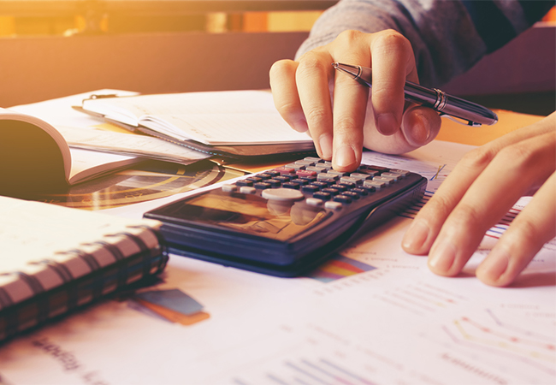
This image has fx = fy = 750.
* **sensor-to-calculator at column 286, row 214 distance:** 318 mm.
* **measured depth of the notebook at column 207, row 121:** 499 mm.
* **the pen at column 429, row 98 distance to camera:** 427 mm.
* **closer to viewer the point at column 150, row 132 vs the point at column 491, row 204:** The point at column 491, row 204.
